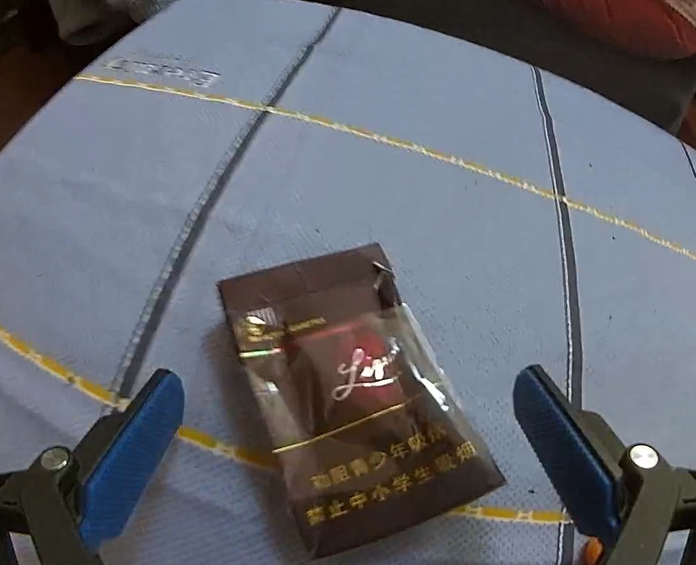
> Would the cigarette pack @ x=359, y=397 be more than 8.5 cm from the camera in this shot?
yes
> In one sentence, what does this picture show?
It shows a gripper with blue-padded fingers above a dark brown cigarette pack on a light blue cloth with lines across it.
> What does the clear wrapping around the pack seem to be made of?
Thin clear plastic film
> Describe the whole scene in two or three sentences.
A dark brown cigarette pack with gold Chinese lettering lies on a pale blue cloth crossed by dark and yellow lines. Two gripper fingers with blue pads reach in from the left and right lower edges. Behind the covered surface, the background is dark, with something red at the upper right.
> Work out how far pixel x=685, y=113 is from the cigarette pack @ x=359, y=397. I need it in cm. Tell me briefly.
About 48.4 cm apart.
> Estimate the distance from the camera to the blue tablecloth @ x=415, y=131. I need it in cm. Tell me briefly.
20.3 cm from the camera.
> How far from the blue tablecloth @ x=415, y=131 is pixel x=210, y=134 in cm? Tell me briefly.
Straight line: 10.5 cm.
